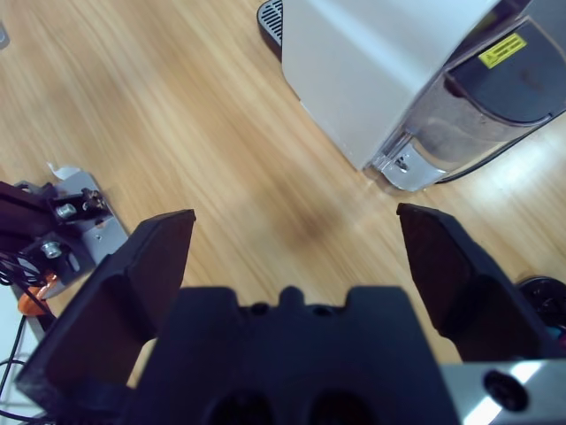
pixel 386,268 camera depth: 31.1 cm
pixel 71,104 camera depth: 33.5 cm
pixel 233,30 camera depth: 37.7 cm
